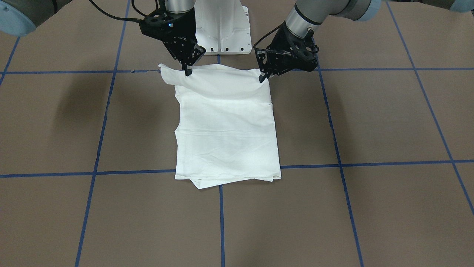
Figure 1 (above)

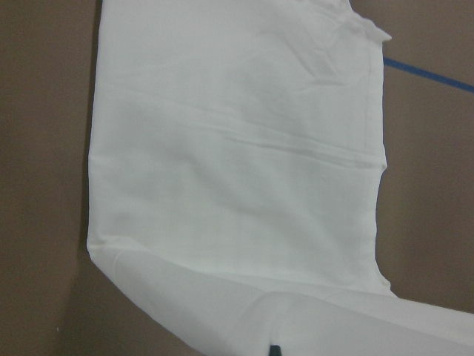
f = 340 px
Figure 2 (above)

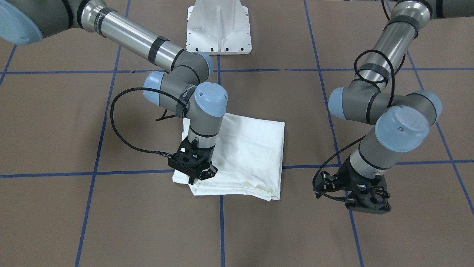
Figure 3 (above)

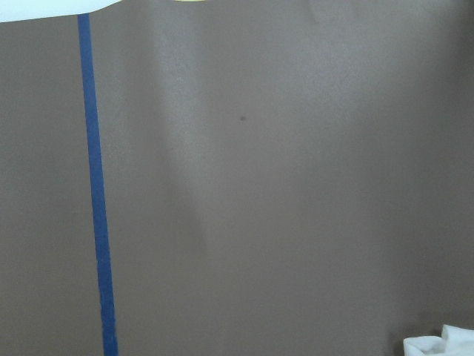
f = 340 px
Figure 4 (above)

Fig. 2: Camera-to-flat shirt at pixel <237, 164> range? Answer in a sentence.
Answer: The depth is 35 cm.
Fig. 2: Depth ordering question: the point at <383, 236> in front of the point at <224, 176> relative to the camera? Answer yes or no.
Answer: No
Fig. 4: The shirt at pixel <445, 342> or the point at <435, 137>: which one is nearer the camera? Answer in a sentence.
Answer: The shirt at pixel <445, 342> is the nearer one.
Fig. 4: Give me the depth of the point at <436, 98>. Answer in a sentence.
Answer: The point at <436, 98> sits about 30 cm away.
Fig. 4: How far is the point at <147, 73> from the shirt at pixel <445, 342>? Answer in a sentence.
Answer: It's about 31 cm.
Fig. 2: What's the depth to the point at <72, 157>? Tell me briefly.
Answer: 29 cm from the camera.
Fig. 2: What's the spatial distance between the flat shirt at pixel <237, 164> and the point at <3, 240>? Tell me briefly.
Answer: roughly 21 cm
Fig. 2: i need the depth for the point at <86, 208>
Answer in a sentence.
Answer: The camera is 30 cm from the point at <86, 208>.
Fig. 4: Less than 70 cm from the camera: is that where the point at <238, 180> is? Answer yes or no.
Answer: Yes
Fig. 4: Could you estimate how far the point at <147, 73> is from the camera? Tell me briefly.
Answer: 29 cm or so.
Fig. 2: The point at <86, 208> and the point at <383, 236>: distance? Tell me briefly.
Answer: 35 cm or so.
